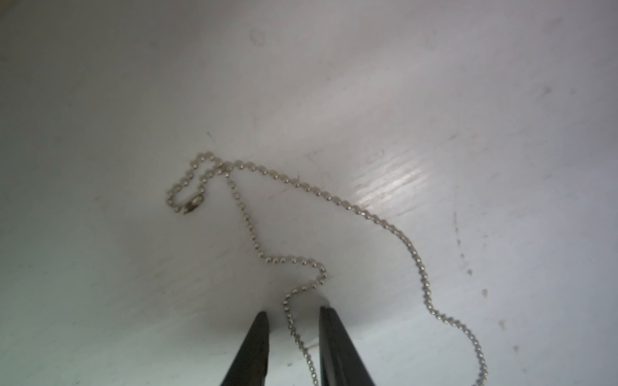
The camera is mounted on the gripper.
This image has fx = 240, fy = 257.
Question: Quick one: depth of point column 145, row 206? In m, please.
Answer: 0.079 m

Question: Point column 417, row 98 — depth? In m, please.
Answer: 0.073 m

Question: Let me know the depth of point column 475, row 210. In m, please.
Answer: 0.087 m

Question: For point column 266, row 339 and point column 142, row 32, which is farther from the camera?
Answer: point column 266, row 339

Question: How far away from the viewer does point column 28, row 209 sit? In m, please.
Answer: 0.076 m

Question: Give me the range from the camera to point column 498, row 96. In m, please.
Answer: 0.075 m

